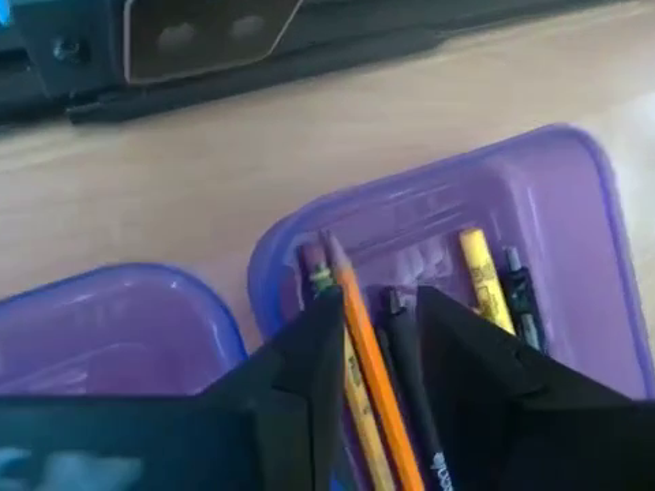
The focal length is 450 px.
<question>If something struck the yellow pencil at pixel (478, 257) on its right as seen in the photo, would the yellow pencil at pixel (478, 257) move toward the edge or the middle of the frame?</question>
<answer>the middle</answer>
<question>Filling the blank in 'the yellow pencil at pixel (478, 257) is to the ___ of the orange pencil at pixel (339, 261)', which word makes it true, left or right?</question>
<answer>right</answer>
